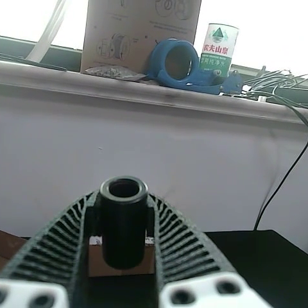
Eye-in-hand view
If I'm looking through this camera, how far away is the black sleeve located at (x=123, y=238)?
12.5 cm.
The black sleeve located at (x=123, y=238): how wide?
2.1 cm.
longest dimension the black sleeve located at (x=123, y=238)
4.2 cm.
